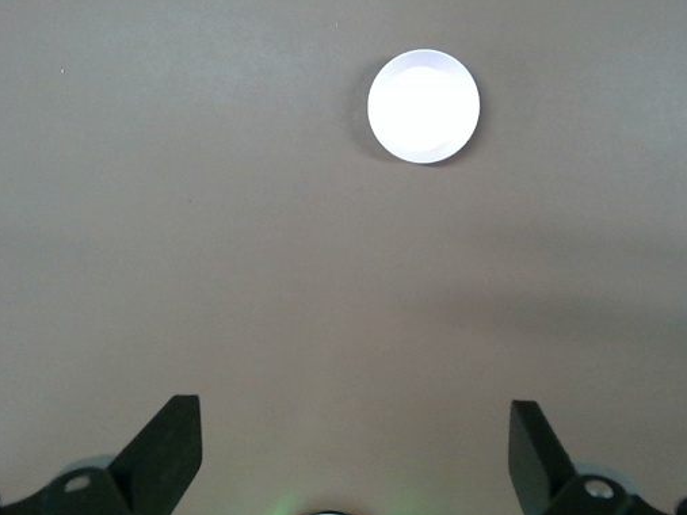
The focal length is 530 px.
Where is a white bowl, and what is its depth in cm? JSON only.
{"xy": [422, 103], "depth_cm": 59.5}
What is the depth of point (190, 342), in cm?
66.6
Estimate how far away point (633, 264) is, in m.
0.627
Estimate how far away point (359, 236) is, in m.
0.634
